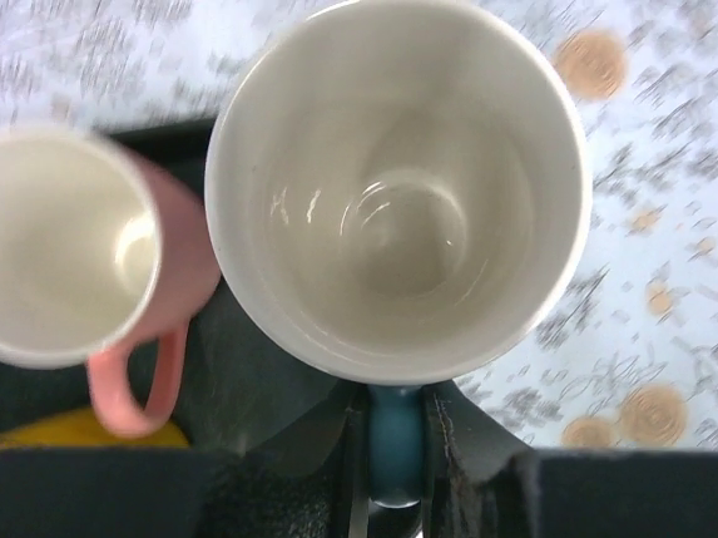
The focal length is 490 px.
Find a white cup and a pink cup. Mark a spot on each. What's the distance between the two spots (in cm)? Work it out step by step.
White cup: at (400, 176), depth ≈ 14.8 cm
Pink cup: at (108, 266), depth ≈ 25.5 cm
Gap across the image ≈ 15.4 cm
Depth gap = 25.5 - 14.8 = 10.7 cm
Total distance = √(gap across the image² + depth gap²) = √(15.4² + 10.7²) = 18.8 cm
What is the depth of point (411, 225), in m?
0.152
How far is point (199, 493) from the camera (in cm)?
3.2
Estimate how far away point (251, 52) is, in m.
0.265
